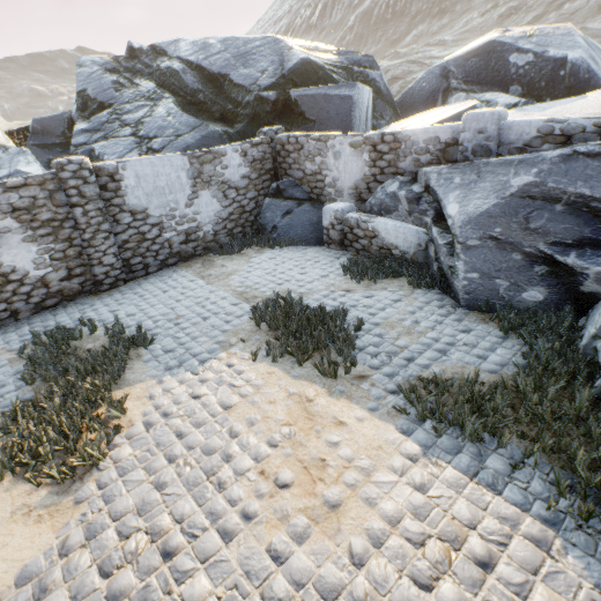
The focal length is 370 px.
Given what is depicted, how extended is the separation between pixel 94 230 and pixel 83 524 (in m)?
6.71

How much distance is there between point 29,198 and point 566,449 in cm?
1008

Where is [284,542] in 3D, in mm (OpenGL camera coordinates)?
(-158, -2267, -3632)

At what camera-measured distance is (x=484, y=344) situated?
238 inches

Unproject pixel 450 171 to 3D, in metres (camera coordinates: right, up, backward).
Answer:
(3.04, 2.65, -7.58)

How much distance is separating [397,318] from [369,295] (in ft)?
3.42

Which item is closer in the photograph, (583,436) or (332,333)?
(583,436)

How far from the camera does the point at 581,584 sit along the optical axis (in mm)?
3235

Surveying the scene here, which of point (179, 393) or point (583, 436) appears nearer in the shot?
point (583, 436)

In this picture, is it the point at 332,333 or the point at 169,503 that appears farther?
the point at 332,333

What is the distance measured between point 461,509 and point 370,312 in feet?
12.6

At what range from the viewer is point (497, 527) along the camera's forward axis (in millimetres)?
3648

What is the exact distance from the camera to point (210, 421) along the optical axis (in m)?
5.04

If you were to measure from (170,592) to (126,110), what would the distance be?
619 inches

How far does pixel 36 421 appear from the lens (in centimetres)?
499

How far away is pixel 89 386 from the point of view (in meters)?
5.65

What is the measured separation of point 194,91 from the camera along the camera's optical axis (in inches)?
571

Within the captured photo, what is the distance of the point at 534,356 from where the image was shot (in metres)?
5.72

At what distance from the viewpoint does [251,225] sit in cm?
1181

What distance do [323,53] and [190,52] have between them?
577cm

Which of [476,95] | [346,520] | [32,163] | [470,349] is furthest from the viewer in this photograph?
[476,95]

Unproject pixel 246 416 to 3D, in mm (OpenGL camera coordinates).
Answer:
(-738, -1551, -5069)

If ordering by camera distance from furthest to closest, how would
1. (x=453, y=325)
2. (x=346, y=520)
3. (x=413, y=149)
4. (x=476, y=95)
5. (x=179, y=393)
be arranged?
(x=476, y=95) > (x=413, y=149) > (x=453, y=325) > (x=179, y=393) > (x=346, y=520)
